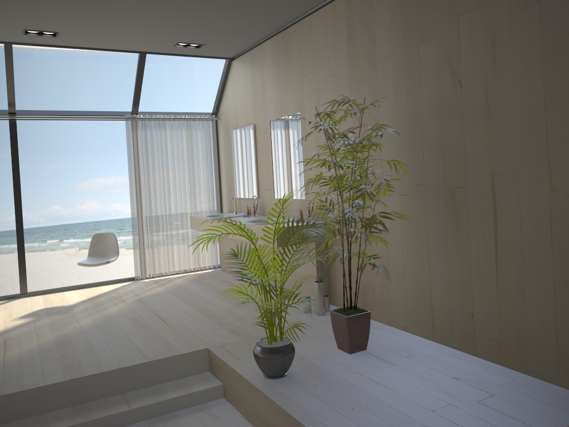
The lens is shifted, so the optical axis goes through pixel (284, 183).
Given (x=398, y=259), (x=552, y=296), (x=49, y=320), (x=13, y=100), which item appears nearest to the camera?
(x=552, y=296)

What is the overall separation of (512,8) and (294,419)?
2.54m

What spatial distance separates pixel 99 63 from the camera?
15.7m

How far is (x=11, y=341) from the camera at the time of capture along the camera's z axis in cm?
404

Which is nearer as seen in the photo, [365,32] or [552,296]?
[552,296]

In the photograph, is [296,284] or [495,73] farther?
[296,284]

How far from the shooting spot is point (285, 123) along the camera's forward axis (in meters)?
5.16

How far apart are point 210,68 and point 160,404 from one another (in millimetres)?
14556

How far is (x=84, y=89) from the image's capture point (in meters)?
15.5

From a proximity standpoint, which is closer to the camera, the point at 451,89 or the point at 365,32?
the point at 451,89

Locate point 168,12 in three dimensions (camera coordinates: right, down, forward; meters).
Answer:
(-1.04, -1.54, 4.43)

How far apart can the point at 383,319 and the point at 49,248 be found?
541 inches

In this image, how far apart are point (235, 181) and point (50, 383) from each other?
356cm

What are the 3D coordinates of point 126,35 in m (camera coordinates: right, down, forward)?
(-1.61, -1.52, 5.04)

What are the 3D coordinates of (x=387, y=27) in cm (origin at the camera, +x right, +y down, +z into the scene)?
(78, -118, 370)

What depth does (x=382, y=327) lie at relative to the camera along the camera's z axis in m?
3.85

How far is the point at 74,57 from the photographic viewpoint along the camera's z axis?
50.6ft

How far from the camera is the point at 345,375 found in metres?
2.97

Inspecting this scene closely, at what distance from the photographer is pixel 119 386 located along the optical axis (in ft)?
10.8

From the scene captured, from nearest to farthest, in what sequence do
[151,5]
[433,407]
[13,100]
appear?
[433,407]
[151,5]
[13,100]

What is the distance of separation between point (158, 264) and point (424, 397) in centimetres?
438

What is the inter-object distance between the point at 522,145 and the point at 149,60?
15.1 metres

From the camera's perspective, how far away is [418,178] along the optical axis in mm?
3515
